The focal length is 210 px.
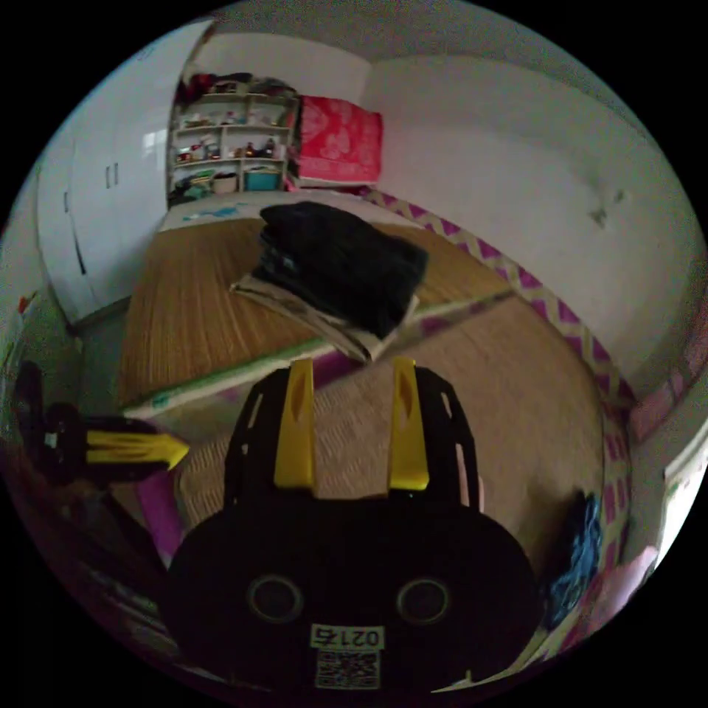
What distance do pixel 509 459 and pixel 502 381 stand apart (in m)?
0.308

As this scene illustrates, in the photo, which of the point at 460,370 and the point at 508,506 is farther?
the point at 460,370

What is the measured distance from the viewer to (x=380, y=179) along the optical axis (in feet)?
7.216

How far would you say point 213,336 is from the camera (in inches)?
18.34

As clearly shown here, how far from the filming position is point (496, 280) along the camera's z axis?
1517 millimetres

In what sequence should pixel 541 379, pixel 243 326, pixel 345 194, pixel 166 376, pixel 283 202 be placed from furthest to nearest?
pixel 345 194, pixel 283 202, pixel 541 379, pixel 243 326, pixel 166 376

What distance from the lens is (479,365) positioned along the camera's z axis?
26.79 inches

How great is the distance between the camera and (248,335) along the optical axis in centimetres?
49.7

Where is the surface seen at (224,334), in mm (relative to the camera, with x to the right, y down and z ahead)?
(-338, -66, 481)

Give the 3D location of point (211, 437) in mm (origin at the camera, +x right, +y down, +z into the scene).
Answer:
(-273, 148, 328)

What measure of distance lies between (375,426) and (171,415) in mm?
437

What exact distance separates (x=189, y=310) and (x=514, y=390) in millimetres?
1137

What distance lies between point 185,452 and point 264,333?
0.337 metres

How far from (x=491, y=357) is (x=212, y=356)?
0.944m

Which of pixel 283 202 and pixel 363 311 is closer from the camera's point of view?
pixel 363 311

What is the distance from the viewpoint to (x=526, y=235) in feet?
4.403

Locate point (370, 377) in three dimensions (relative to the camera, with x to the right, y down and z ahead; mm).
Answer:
(40, 45, 512)

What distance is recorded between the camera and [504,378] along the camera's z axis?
68.0cm

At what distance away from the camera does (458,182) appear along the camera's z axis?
1.571 m

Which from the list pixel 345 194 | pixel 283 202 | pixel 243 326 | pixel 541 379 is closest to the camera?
pixel 243 326

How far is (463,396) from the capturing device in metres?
0.566

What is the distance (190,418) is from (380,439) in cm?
39.4
